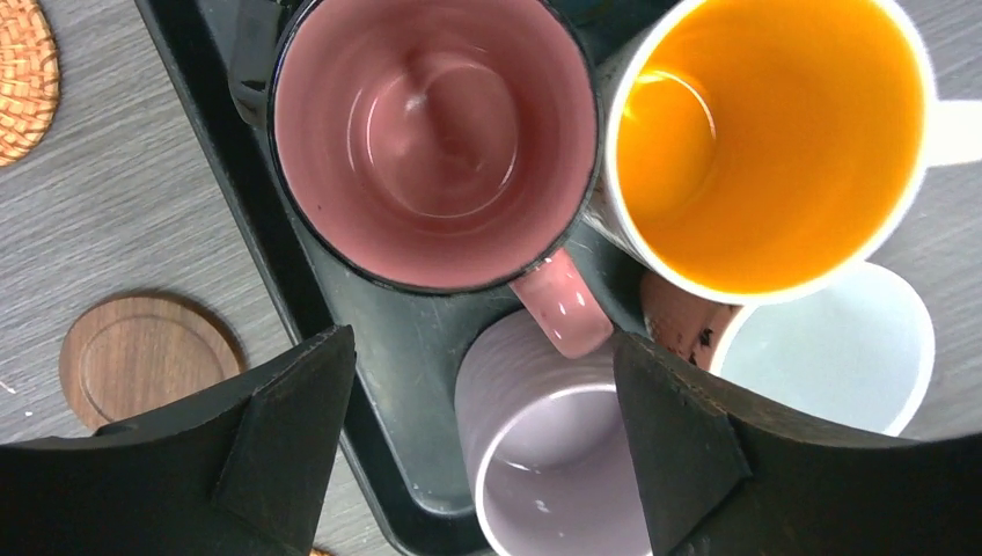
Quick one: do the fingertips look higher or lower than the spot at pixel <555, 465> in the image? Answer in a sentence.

The fingertips are higher in the image.

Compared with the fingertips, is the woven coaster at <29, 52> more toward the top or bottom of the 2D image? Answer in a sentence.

The woven coaster at <29, 52> is nearer the top of the 2D image than the fingertips.

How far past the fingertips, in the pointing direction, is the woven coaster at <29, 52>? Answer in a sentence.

Ignoring sideways offset, the woven coaster at <29, 52> is ahead of the fingertips along the gripper's pointing direction by 130 millimetres.

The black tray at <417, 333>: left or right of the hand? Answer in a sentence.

The side of the gripper that the black tray at <417, 333> is on is the left.

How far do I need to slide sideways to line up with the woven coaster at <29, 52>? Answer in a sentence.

Measured sideways from the fingers, the position of the woven coaster at <29, 52> is 196 millimetres to the left.

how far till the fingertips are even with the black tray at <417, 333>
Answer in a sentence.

The approach depth from the fingertips to the black tray at <417, 333> is about 66 millimetres.

